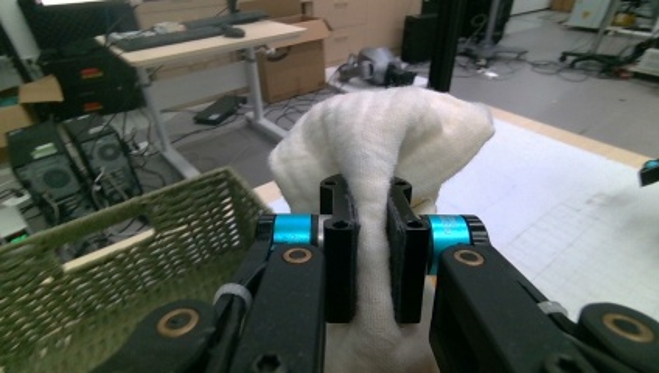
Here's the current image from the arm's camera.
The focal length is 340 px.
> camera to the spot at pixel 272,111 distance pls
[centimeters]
238.2 centimeters, roughly.
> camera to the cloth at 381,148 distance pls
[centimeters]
10.6 centimeters, roughly.
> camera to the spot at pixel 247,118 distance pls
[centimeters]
218.9 centimeters, roughly.
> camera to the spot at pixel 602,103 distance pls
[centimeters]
237.8 centimeters, roughly.
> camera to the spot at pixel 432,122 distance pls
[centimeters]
12.1 centimeters, roughly.
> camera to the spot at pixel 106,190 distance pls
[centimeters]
139.7 centimeters, roughly.
